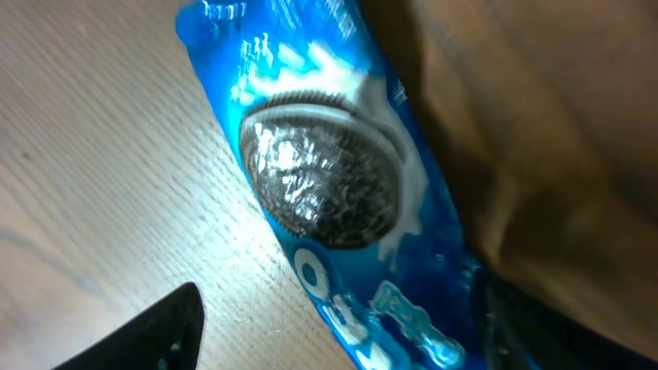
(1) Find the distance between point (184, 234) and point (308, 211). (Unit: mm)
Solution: 81
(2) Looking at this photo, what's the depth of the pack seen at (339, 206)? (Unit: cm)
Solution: 8.7
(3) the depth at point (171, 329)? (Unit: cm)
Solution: 7.7
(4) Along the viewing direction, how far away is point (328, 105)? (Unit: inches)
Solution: 3.2
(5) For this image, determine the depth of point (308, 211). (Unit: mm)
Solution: 89
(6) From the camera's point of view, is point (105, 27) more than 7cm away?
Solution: Yes.
